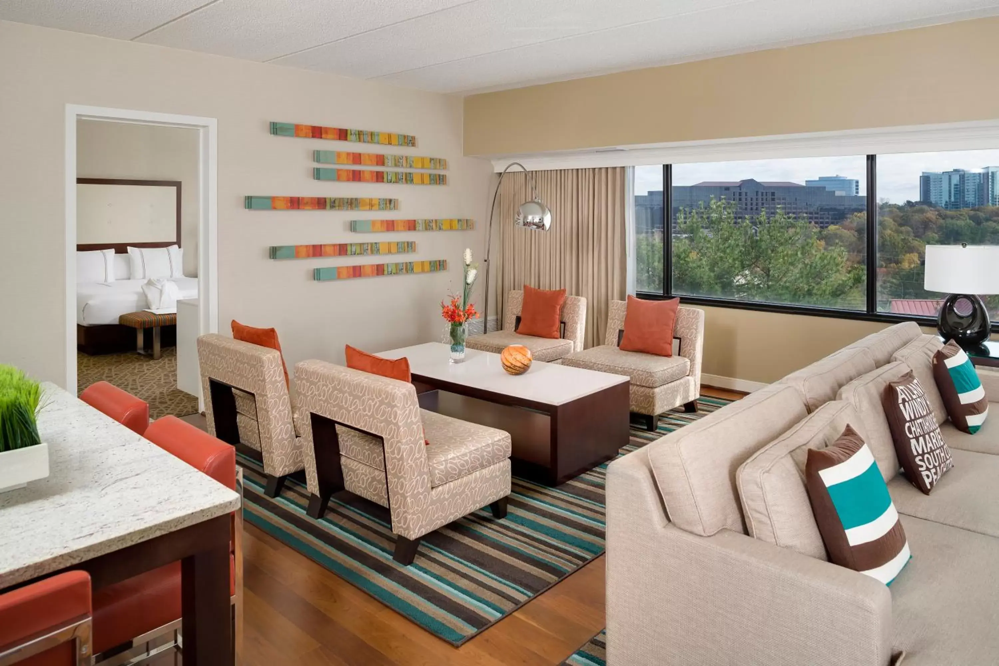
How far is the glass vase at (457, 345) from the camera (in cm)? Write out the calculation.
Edge pixels: (457, 324), (457, 363)
Actual span ≈ 23.9 cm
Span in pixels = 363 − 324 = 39 px
Focal length ≈ 750 px
Distance from the camera = focal length × actual span / span in pixels = 750 × 23.9 / 39 = 459.6 cm
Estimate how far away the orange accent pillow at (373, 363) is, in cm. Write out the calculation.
Edge pixels: (345, 356), (410, 371)
Actual span ≈ 28.3 cm
Span in pixels = √((410 − 345)² + (371 − 356)²) = 67 px
Distance from the camera = focal length × actual span / span in pixels = 750 × 28.3 / 67 = 316.8 cm
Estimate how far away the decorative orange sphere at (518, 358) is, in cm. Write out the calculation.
Edge pixels: (500, 358), (532, 358)
Actual span ≈ 18.8 cm
Span in pixels = 532 − 500 = 32 px
Distance from the camera = focal length × actual span / span in pixels = 750 × 18.8 / 32 = 440.6 cm
